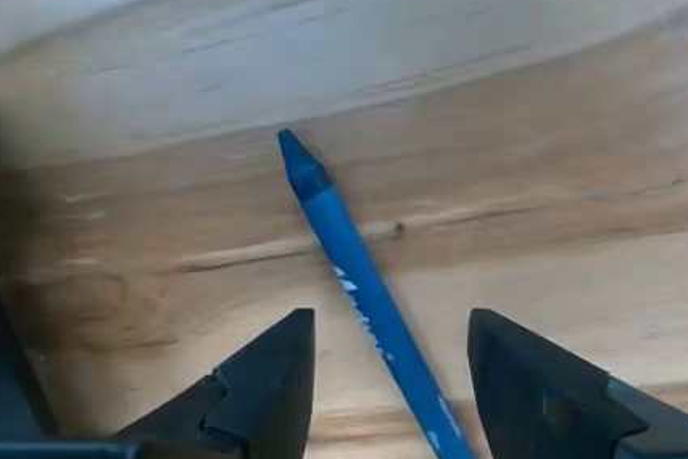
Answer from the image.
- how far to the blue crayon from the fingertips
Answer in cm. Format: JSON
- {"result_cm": 0.9}
